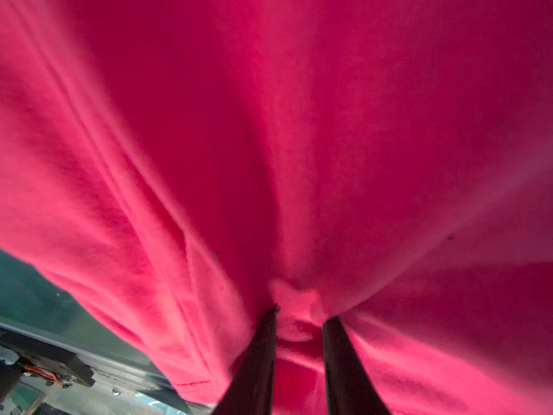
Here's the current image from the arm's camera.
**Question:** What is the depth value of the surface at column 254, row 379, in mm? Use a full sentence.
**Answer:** The distance from the camera to the surface at column 254, row 379 is 66 mm.

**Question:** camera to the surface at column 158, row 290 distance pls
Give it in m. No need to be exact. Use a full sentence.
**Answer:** The estimated depth of the surface at column 158, row 290 from the camera is 0.10 m.

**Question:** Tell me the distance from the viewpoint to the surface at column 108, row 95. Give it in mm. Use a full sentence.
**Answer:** From the lens, the surface at column 108, row 95 is about 48 mm away.

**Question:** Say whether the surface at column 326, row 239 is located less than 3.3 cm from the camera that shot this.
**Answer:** no

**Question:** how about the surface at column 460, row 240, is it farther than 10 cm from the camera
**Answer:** no

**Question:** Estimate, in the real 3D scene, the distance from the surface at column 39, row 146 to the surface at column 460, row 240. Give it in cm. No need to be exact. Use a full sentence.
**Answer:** In the real scene, the surface at column 39, row 146 and the surface at column 460, row 240 are separated by 12 cm, point to point.

